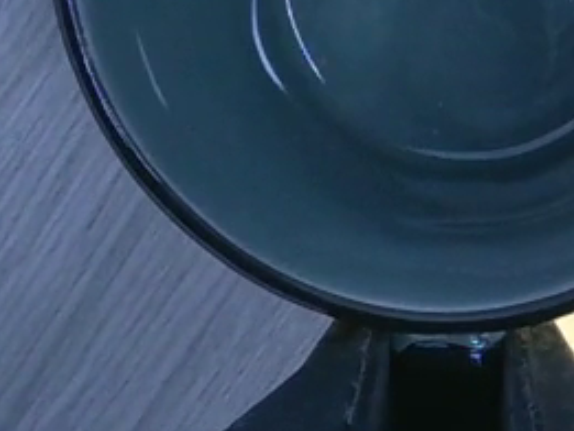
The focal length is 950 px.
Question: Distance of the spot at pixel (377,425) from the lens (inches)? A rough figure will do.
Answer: ~4 inches

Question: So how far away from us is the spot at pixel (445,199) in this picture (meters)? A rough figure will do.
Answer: ~0.14 meters

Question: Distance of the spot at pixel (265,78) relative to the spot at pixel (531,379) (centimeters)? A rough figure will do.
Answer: ~6 centimeters

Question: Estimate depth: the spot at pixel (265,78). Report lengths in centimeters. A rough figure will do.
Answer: ~14 centimeters

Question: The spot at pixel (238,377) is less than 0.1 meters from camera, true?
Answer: no

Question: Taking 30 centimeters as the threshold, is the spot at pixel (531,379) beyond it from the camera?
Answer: no

